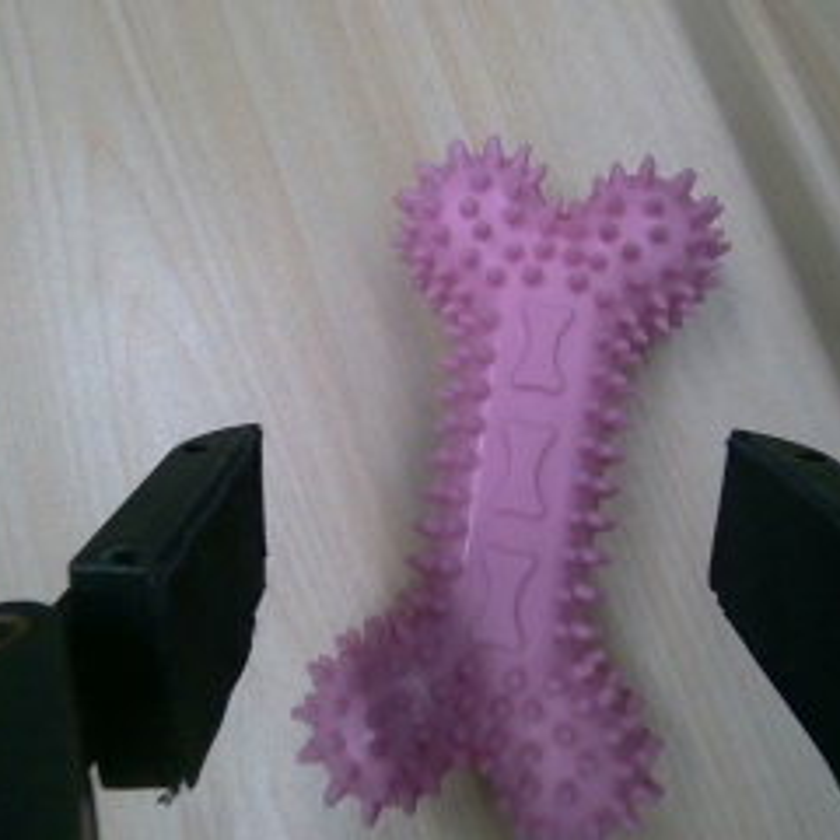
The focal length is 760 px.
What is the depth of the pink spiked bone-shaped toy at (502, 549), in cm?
12.4
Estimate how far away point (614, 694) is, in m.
0.12
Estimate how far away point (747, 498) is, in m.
0.09
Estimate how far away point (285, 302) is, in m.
0.16
